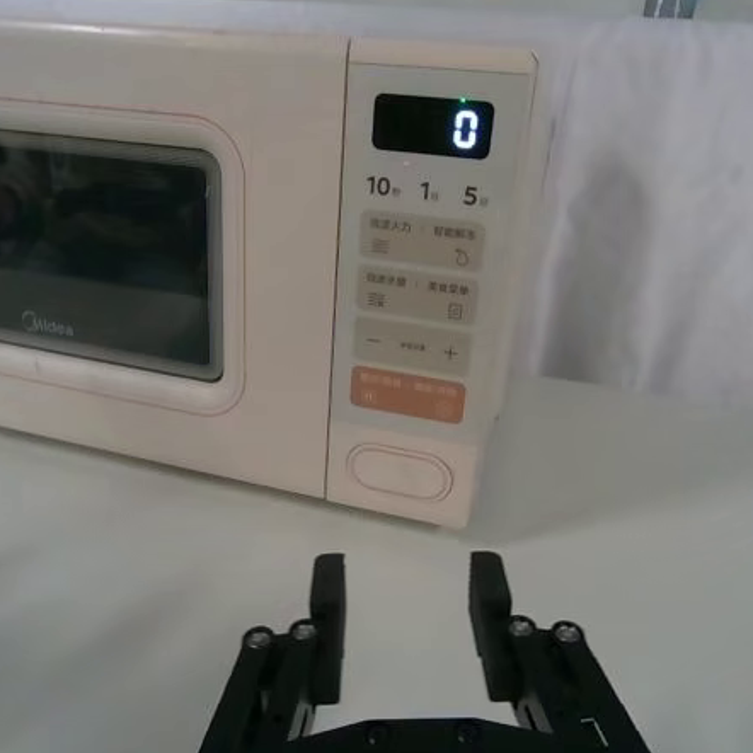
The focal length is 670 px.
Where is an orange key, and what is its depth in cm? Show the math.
Pixel: (408, 396)
Edge pixels: (354, 384), (464, 405)
Size in the image = sqrt((464 - 354)^2 + (405 - 384)^2) = 112 px
Real size: about 5.8 cm
Depth = focal length * real size / size in the image = 670 * 5.8 / 112 = 34.7 cm
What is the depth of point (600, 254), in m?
0.636
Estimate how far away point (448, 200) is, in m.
0.305
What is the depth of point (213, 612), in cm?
31.6
